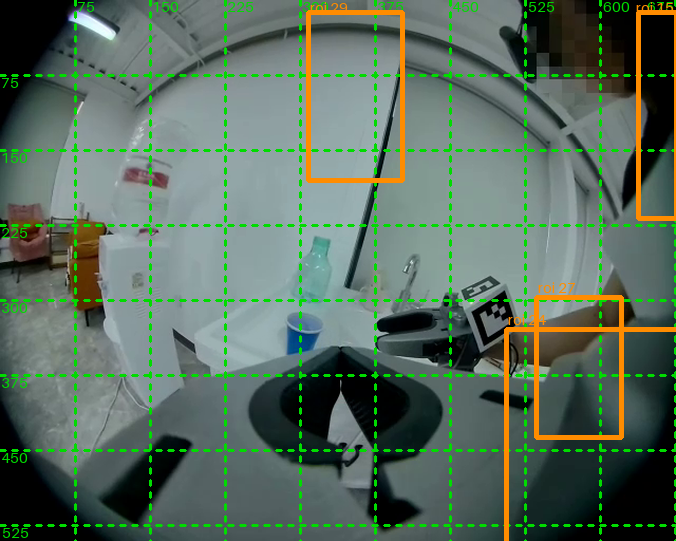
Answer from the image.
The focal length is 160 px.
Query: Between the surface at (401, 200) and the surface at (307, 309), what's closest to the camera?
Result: the surface at (307, 309)
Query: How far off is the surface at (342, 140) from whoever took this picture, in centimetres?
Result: 63.3 centimeters
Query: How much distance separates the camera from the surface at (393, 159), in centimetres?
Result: 75.1 centimeters
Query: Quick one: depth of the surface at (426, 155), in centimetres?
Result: 73.2 centimeters
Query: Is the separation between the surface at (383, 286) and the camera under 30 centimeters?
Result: no
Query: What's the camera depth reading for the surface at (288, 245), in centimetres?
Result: 71.6 centimeters
